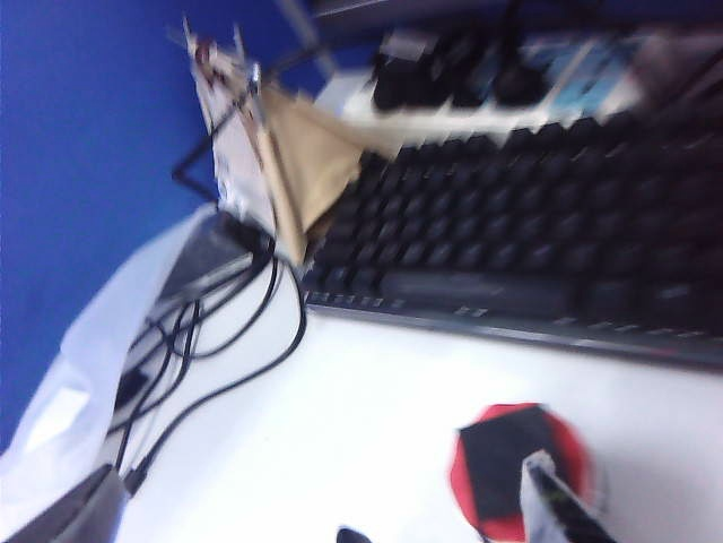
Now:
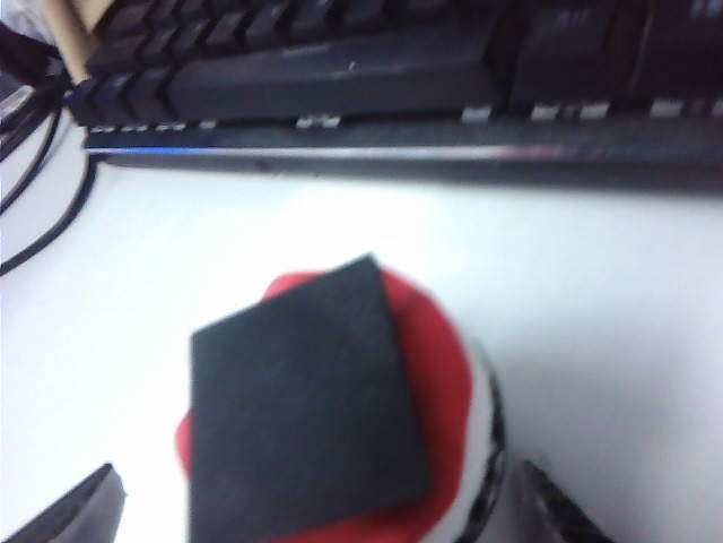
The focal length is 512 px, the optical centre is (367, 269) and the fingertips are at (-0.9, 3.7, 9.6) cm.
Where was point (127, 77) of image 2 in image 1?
[345, 270]
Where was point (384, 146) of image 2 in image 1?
[513, 330]
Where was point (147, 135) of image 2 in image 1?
[355, 302]
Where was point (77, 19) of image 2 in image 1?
[299, 224]
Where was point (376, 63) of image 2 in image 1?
[511, 291]
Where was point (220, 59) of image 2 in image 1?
[414, 272]
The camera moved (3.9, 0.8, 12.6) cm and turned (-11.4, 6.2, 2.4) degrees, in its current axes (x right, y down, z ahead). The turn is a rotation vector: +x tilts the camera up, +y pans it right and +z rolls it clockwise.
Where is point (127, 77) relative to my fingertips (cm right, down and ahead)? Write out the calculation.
Match in image 1: (345, 270)
Lens distortion: small
Without the rotation = (345, 270) rotated by (11.4, -6.2, -2.4) degrees = (286, 168)
Parallax in x = 286 - 127 = 159 px
Pixels from centre = 286 - 367 = -81 px
Depth = (focal length × move right - pixels from centre × move ahead) / parallax = (512 × 3.9 - (-81) × 12.6) / 159 = (1996.8 - (-1020.6)) / 159 = 3017.4 / 159 = 19.0 cm
Right of the camera = (x - centre x) × depth / focal length = (127 - 367) × 19.0 / 512 = -8.9 cm
Down from the camera = (y - centre y) × depth / focal length = (77 - 269) × 19.0 / 512 = -7.1 cm
Offset = (right, down, depth) - fingertips = (-8.9, -7.1, 19.0) - (-0.9, 3.7, 9.6) = (-8.0, -10.8, 9.4) cm
Between the fingers? no
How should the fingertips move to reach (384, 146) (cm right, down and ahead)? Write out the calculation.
Match in image 1: (513, 330)
Lens distortion: small
Without the rotation = (513, 330) rotated by (11.4, -6.2, -2.4) degrees = (454, 223)
Parallax in y = 223 - 146 = 77 px
Pixels from centre = 223 - 269 = -46 px
Depth = (focal length × move down - pixels from centre × move ahead) / parallax = (512 × 0.8 - (-46) × 12.6) / 77 = (409.6 - (-579.6)) / 77 = 989.2 / 77 = 12.8 cm
Right of the camera = (x - centre x) × depth / focal length = (384 - 367) × 12.8 / 512 = 0.4 cm
Down from the camera = (y - centre y) × depth / focal length = (146 - 269) × 12.8 / 512 = -3.1 cm
Offset = (right, down, depth) - fingertips = (0.4, -3.1, 12.8) - (-0.9, 3.7, 9.6) = (1.3, -6.8, 3.2) cm
Between the fingers? no
